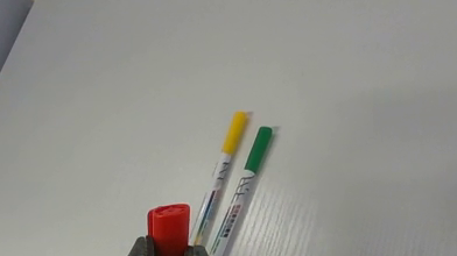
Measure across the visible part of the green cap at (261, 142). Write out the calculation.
True size ≈ 4.0 cm
Edges: (251, 170), (267, 127)
Apparent size = √((267 − 251)² + (170 − 127)²) = 46 px
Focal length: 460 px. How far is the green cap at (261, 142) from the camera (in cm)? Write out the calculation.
Depth = focal length × true size ÷ apparent size = 460 × 4.0 ÷ 46 = 40.0 cm
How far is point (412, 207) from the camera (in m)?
0.311
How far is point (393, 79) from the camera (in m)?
0.354
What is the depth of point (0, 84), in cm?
73.8
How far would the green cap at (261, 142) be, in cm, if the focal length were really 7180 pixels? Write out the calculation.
Depth = focal length × true size ÷ apparent size = 7180 × 4.0 ÷ 46 = 624.3 cm
